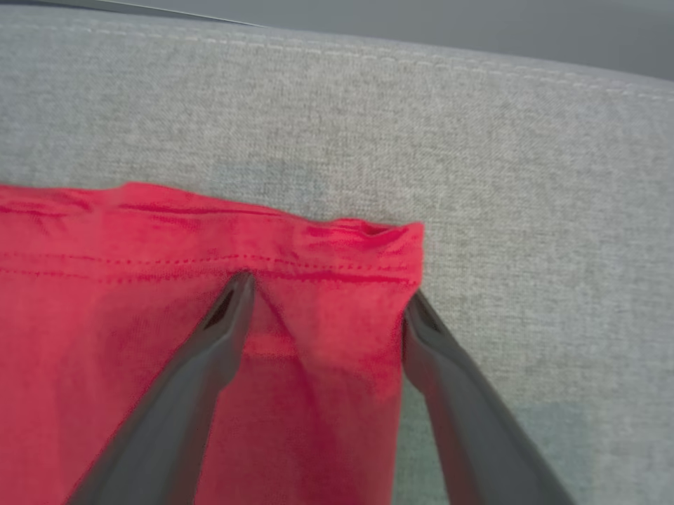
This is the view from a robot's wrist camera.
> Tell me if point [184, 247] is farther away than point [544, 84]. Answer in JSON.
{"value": false}
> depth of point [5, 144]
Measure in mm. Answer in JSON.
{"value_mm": 109}
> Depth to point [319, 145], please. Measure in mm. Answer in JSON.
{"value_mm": 122}
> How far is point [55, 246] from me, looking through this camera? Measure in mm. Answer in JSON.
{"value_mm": 103}
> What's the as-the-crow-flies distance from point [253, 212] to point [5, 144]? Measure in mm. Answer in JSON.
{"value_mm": 94}
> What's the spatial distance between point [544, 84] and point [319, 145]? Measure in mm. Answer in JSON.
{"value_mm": 90}
